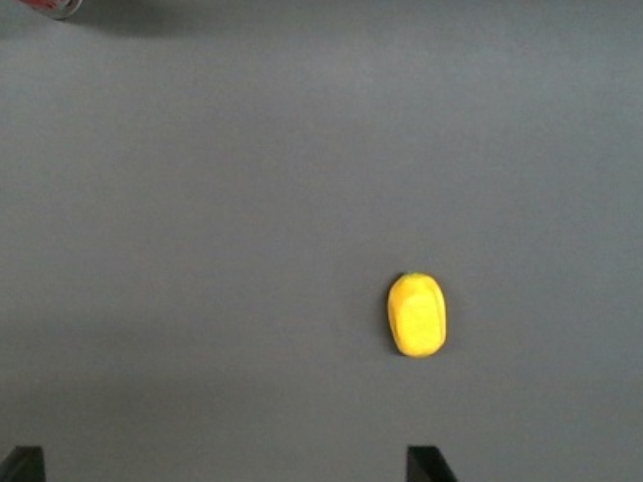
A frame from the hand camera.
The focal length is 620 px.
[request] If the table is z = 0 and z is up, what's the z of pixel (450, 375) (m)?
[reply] 0.000 m
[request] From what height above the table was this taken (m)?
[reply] 0.583 m
